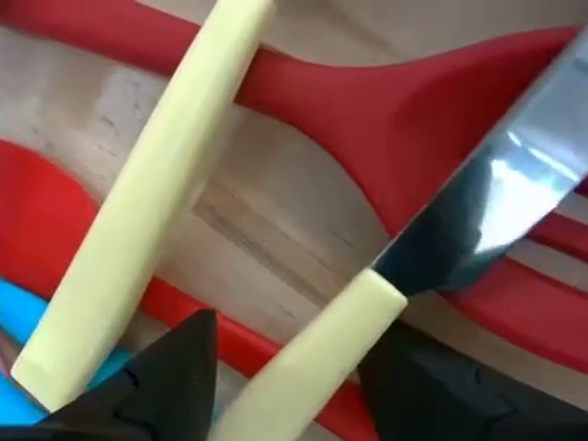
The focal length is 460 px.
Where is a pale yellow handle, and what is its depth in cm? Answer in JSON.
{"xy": [256, 431], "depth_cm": 8.7}
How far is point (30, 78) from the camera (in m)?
0.134
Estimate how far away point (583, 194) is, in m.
0.088
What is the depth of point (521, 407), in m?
0.062
